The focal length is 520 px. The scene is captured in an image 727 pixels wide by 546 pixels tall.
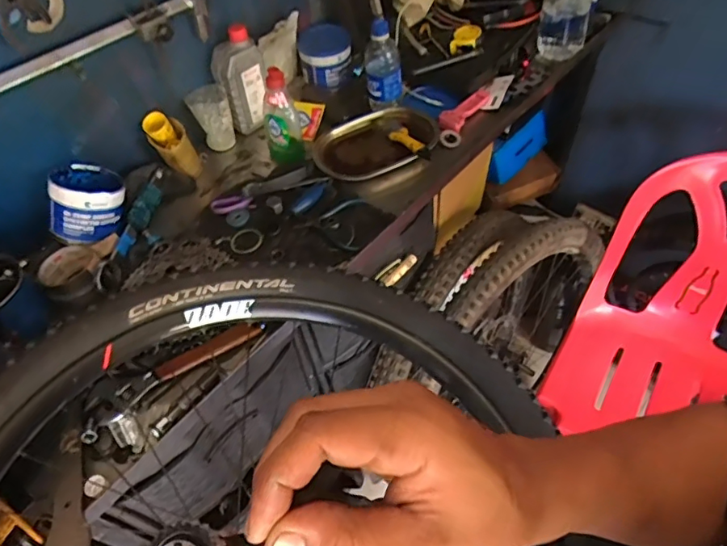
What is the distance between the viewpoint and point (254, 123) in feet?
3.181

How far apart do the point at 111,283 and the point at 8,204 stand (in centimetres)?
19.1

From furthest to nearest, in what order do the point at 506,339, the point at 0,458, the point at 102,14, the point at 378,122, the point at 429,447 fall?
the point at 506,339, the point at 378,122, the point at 102,14, the point at 0,458, the point at 429,447

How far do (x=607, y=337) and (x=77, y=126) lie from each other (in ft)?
3.541

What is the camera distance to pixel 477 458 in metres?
0.212

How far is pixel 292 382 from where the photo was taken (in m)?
0.837

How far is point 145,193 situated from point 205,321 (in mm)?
342

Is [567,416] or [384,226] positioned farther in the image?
[567,416]

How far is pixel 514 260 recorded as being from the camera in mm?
970

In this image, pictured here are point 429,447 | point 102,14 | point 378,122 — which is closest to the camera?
point 429,447

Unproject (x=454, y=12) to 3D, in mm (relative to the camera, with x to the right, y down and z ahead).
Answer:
(191, -549, 1099)

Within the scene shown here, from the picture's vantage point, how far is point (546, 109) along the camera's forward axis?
1265 mm

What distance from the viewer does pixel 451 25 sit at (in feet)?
3.538

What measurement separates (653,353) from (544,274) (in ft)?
1.081

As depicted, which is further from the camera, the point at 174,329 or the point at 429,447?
the point at 174,329

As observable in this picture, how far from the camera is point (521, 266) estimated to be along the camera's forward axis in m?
0.983

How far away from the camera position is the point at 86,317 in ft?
1.955

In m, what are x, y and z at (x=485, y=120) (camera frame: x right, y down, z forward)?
(0.233, -0.290, 0.993)

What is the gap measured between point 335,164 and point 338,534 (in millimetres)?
783

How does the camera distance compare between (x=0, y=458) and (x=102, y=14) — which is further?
(x=102, y=14)

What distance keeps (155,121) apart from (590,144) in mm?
1014

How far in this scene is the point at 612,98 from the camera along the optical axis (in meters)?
1.216

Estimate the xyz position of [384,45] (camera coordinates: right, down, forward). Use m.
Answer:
(0.037, -0.397, 0.911)
